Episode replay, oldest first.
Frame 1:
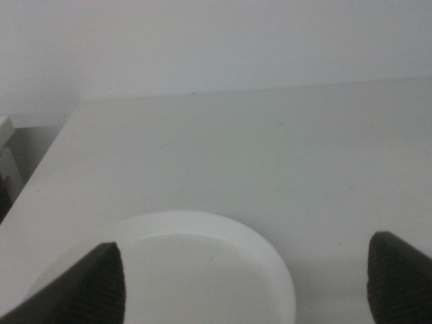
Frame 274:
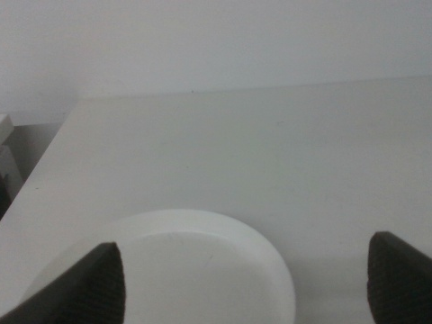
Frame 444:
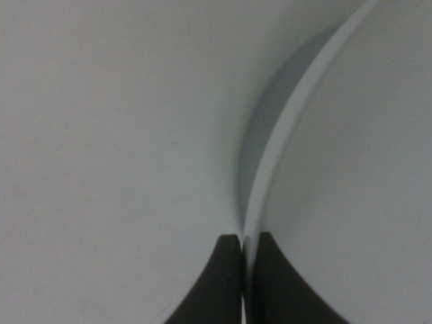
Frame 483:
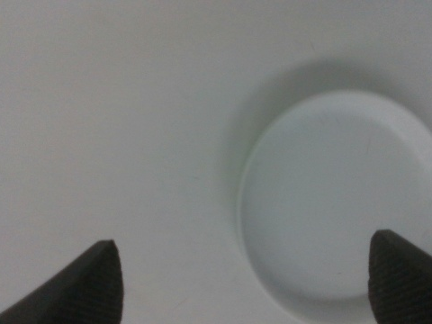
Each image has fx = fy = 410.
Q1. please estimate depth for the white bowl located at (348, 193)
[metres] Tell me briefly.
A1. About 0.34 m from the camera.

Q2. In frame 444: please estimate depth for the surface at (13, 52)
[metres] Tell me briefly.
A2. Looks like 0.20 m.

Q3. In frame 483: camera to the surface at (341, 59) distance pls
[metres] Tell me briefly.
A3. 0.34 m.

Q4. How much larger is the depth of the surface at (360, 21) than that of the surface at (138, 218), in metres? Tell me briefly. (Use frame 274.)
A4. Close to 0.21 m.

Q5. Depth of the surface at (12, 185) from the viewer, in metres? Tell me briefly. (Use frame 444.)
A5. Its depth is about 0.21 m.

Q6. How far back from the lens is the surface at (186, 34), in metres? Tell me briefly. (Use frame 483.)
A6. The surface at (186, 34) sits about 0.33 m away.

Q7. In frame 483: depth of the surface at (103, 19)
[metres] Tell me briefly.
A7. 0.32 m or so.

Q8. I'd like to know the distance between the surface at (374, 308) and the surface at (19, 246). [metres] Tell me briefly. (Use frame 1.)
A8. Looks like 0.33 m.

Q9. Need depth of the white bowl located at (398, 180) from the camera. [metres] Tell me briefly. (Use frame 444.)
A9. 0.15 m or so.

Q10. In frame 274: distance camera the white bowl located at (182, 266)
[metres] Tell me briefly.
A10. Around 0.32 m.

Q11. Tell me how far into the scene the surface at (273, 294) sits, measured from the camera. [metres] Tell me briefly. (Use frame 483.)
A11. Estimated at 0.32 m.

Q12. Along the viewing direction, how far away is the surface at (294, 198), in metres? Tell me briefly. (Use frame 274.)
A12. The surface at (294, 198) sits about 0.38 m away.

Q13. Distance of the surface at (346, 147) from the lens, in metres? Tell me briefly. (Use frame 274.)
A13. I'd say 0.45 m.

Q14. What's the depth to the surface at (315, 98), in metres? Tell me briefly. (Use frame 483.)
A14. Its depth is about 0.34 m.

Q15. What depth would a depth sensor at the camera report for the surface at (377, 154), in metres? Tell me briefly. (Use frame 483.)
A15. Roughly 0.34 m.

